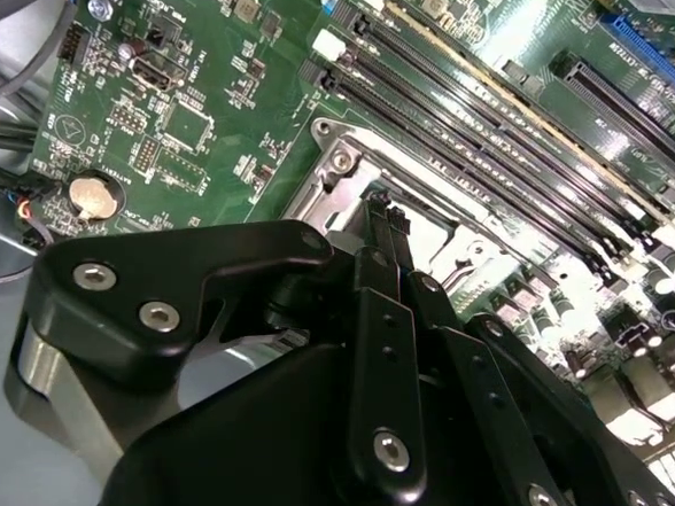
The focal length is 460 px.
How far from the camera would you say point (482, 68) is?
0.526ft

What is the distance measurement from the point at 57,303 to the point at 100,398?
0.015 meters

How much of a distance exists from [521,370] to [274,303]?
0.060 metres

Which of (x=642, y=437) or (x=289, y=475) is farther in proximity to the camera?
(x=642, y=437)

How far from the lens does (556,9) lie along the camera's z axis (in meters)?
0.150

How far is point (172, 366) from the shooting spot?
0.071 m

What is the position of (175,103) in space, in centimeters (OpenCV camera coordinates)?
(-6.3, -5.8, 17.5)

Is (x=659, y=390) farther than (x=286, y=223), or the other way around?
(x=659, y=390)

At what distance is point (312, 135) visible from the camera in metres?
0.178

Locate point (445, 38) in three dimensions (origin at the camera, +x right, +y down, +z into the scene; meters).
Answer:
(0.038, -0.074, 0.156)

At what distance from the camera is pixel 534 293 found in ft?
0.670

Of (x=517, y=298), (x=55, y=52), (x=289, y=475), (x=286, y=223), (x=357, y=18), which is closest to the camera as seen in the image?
(x=289, y=475)

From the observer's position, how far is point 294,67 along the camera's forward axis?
0.165 m

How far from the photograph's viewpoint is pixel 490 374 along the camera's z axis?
9.0 centimetres

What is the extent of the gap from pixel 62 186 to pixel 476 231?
179 mm

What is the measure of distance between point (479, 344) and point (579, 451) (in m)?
0.027

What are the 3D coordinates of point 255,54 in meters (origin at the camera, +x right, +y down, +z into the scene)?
(-0.030, -0.072, 0.164)

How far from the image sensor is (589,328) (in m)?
0.219

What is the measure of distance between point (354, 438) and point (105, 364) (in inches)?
1.55

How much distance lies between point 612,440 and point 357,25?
0.132 metres

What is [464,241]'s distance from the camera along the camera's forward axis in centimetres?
19.0

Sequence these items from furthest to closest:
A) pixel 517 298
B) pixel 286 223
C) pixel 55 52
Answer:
pixel 517 298
pixel 55 52
pixel 286 223
